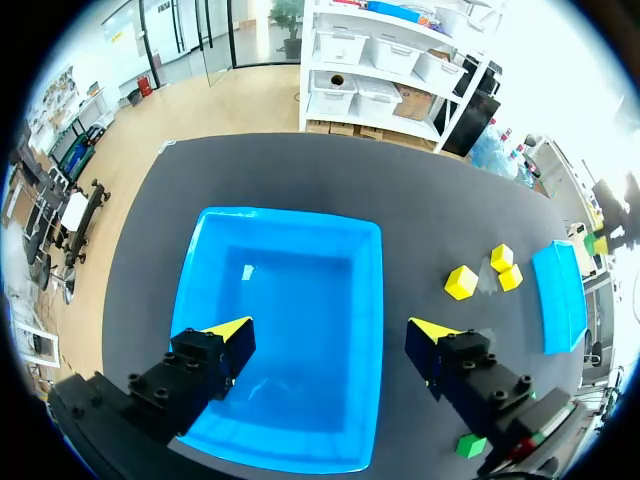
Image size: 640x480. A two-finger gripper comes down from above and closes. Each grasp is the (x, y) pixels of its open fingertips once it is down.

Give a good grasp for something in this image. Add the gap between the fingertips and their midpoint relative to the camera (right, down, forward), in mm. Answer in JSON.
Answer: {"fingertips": [[442, 303], [467, 263]], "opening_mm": 80, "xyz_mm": [171, 50, 245]}

